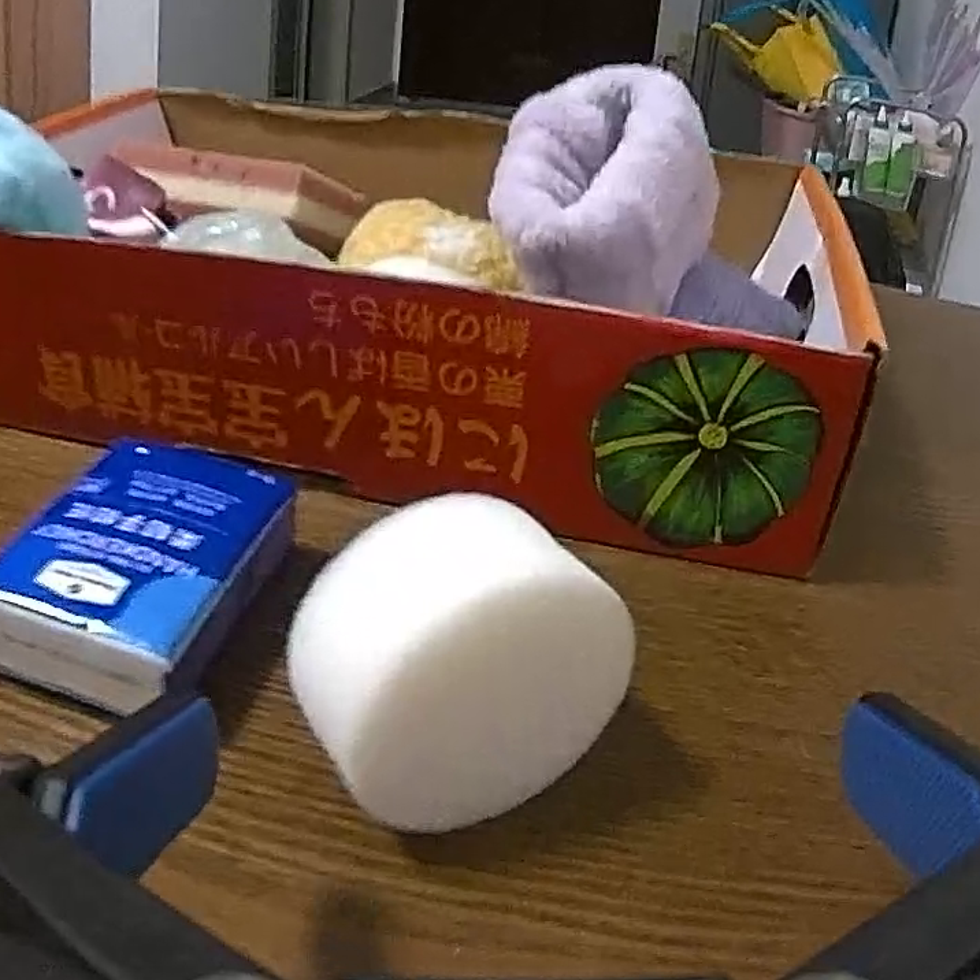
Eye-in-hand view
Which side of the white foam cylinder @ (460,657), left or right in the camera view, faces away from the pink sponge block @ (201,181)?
Right
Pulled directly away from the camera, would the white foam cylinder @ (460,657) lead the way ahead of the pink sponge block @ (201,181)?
No
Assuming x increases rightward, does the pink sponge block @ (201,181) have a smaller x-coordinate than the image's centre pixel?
Yes
